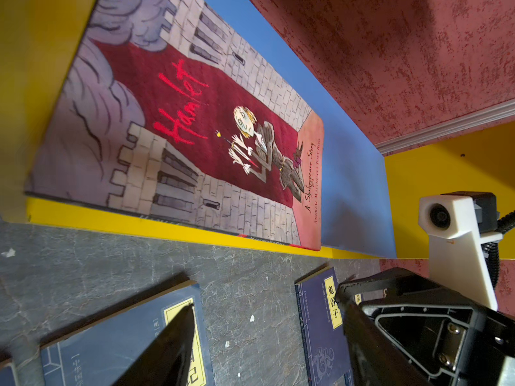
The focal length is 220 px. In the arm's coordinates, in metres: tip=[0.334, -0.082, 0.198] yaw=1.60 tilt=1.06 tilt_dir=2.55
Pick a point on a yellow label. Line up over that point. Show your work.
Yellow label: pixel (195, 372)
Spot straight below the gripper: (129, 290)
Error right in the image ≈ 0.076 m
Error up in the image ≈ -0.081 m
Image right, in the arm's axes = (cos(yaw), sin(yaw)) = (cos(1.60), sin(1.60)) = (-0.029, 1.000)
Image up, in the arm's axes = (-sin(yaw), cos(yaw)) = (-1.000, -0.029)
Move = error right · image right + error up · image up = 0.076 · (-0.029, 1.000) + (-0.081) · (-1.000, -0.029) = (0.079, 0.078) m
Target = tip + move = (0.334, -0.082) + (0.079, 0.078) = (0.413, -0.004) m
Distance to move = √(0.079² + 0.078²) = 0.111 m
Lined up before the move (within 0.02 m)? 0.111 ≥ 0.02, so no
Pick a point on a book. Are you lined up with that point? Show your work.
Book: pixel (90, 355)
Spot straight below the gripper: (129, 290)
Error right in the image ≈ -0.023 m
Error up in the image ≈ -0.045 m
Image right, in the arm's axes = (cos(yaw), sin(yaw)) = (cos(1.60), sin(1.60)) = (-0.029, 1.000)
Image up, in the arm's axes = (-sin(yaw), cos(yaw)) = (-1.000, -0.029)
Move = error right · image right + error up · image up = -0.023 · (-0.029, 1.000) + (-0.045) · (-1.000, -0.029) = (0.046, -0.022) m
Target = tip + move = (0.334, -0.082) + (0.046, -0.022) = (0.380, -0.104) m
Distance to move = √(0.046² + (-0.022)²) = 0.051 m
Lined up (within 0.02 m)? 0.051 ≥ 0.02, so no
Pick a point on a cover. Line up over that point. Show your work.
Cover: pixel (182, 137)
Spot straight below the gripper: (129, 290)
Error right in the image ≈ -0.031 m (as if seen from straight overhead; perspective puts the point's pixel right of the landing spot)
Error up in the image ≈ 0.086 m
Image right, in the arm's axes = (cos(yaw), sin(yaw)) = (cos(1.60), sin(1.60)) = (-0.029, 1.000)
Image up, in the arm's axes = (-sin(yaw), cos(yaw)) = (-1.000, -0.029)
Move = error right · image right + error up · image up = -0.031 · (-0.029, 1.000) + 0.086 · (-1.000, -0.029) = (-0.085, -0.033) m
Target = tip + move = (0.334, -0.082) + (-0.085, -0.033) = (0.249, -0.115) m
Distance to move = √((-0.085)² + (-0.033)²) = 0.091 m
Lined up before the move (within 0.02 m)? 0.091 ≥ 0.02, so no
